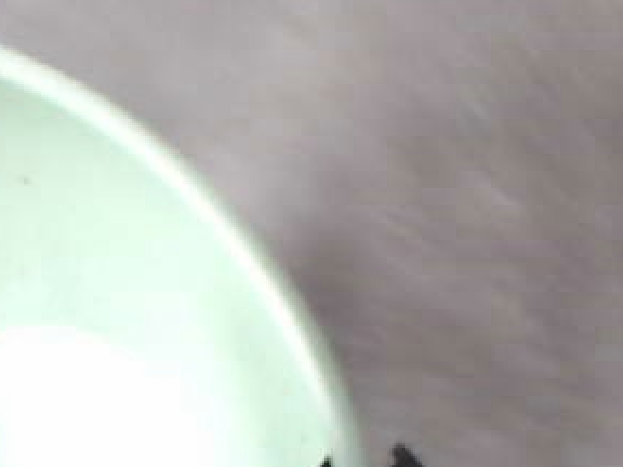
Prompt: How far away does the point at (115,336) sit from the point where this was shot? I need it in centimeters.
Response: About 17.2 cm.

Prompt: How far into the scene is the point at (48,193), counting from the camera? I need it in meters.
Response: About 0.162 m.

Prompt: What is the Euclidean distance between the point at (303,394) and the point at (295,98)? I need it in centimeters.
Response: About 18.5 cm.

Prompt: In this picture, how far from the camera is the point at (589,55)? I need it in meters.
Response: About 0.280 m.

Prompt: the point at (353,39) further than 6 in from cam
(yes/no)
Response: Yes.

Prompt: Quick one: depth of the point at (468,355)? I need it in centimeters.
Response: About 26.3 cm.

